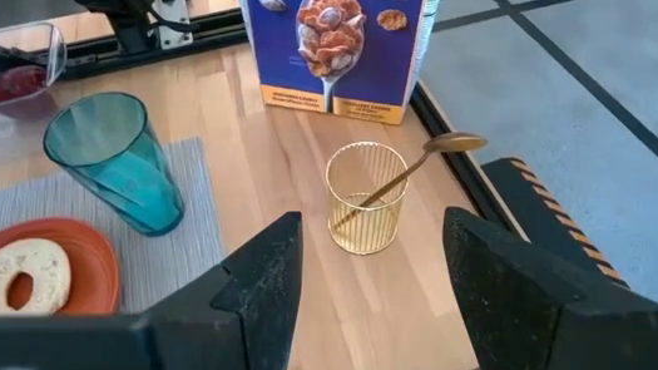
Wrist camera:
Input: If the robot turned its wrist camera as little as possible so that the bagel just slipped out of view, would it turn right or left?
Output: right
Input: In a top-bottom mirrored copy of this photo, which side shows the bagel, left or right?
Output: left
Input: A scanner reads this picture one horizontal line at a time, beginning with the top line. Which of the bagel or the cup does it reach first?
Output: the cup
